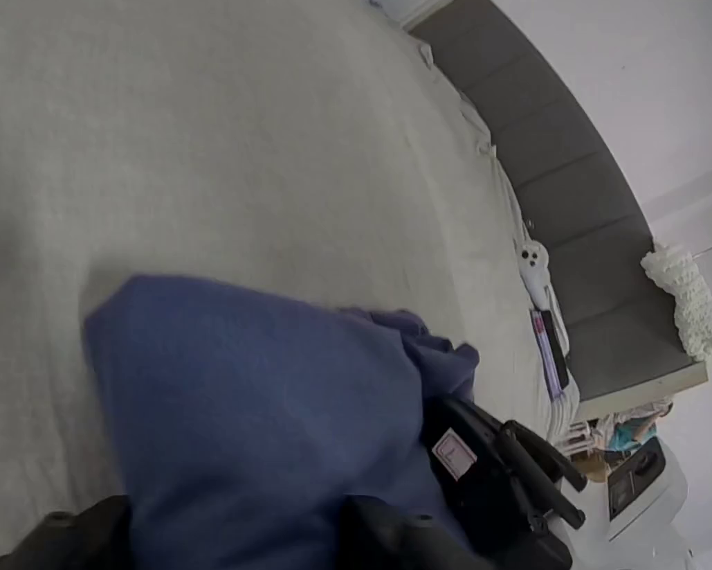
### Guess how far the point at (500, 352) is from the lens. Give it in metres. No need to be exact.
0.45 metres.

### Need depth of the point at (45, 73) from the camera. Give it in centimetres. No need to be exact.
11 centimetres.

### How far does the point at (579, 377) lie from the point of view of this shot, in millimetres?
752 millimetres.

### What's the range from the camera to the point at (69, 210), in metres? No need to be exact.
0.10 metres.

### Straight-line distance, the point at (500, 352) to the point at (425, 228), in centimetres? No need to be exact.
19 centimetres.

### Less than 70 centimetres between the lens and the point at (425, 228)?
Yes.

